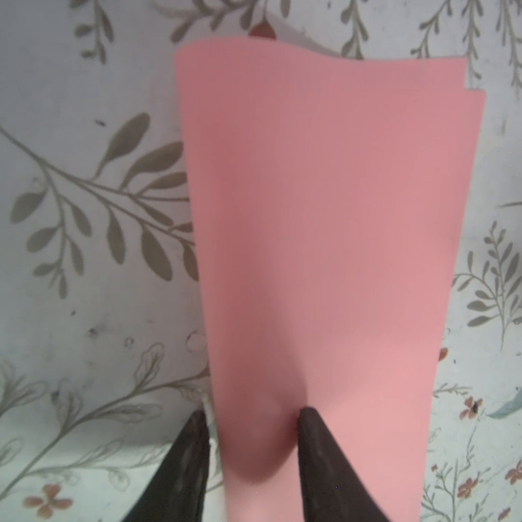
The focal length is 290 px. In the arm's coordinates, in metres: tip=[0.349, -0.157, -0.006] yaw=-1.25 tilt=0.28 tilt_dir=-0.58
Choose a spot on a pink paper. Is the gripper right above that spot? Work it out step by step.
Pink paper: pixel (322, 191)
Where the gripper would land: (253, 423)
Gap right in the picture ≈ 0.022 m
Gap up in the picture ≈ 0.069 m
Picture right, in the arm's axes = (cos(yaw), sin(yaw)) = (cos(-1.25), sin(-1.25)) = (0.315, -0.949)
Picture up, in the arm's axes = (-sin(yaw), cos(yaw)) = (0.949, 0.315)
Move = gap right · picture right + gap up · picture up = 0.022 · (0.315, -0.949) + 0.069 · (0.949, 0.315) = (0.072, 0.001) m
New position = tip + move = (0.349, -0.157) + (0.072, 0.001) = (0.421, -0.156) m
Distance to move = √(0.072² + 0.001²) = 0.072 m
Lined up (within 0.02 m)? 0.072 ≥ 0.02, so no
